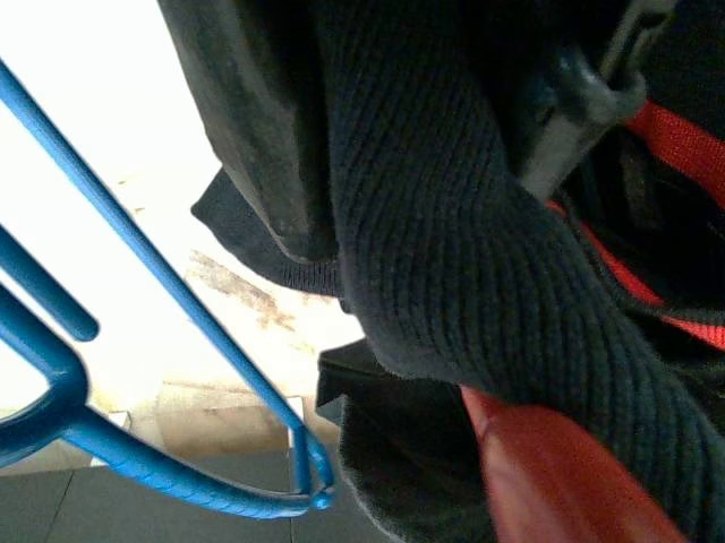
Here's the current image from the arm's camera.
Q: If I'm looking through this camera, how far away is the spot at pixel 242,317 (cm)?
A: Estimated at 95.5 centimetres.
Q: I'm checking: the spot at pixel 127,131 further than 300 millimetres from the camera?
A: yes
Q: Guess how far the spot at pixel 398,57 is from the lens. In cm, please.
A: 5.1 centimetres from the camera.
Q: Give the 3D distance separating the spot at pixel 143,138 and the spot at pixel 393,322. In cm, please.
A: It's about 81.2 centimetres.
